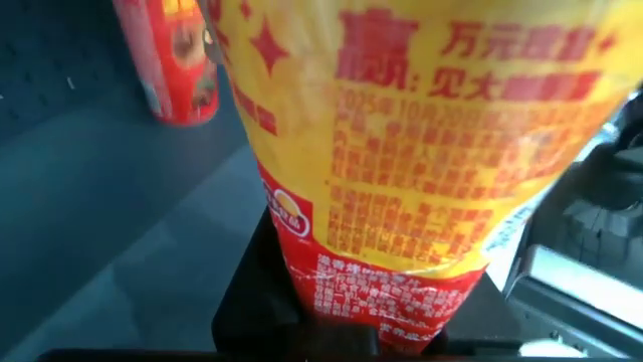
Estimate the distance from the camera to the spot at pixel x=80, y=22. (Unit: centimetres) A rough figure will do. The depth is 27 cm.
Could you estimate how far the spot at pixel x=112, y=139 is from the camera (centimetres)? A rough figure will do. It's about 29 cm away.
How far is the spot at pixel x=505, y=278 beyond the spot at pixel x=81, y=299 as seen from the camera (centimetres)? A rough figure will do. Just about 25 cm.
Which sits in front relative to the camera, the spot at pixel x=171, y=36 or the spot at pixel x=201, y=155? I'd say the spot at pixel x=171, y=36.
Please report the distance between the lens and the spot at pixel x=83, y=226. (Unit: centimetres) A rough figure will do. Depth: 23 cm.
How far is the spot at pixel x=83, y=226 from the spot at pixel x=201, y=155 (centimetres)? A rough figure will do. Straight line: 11 cm.
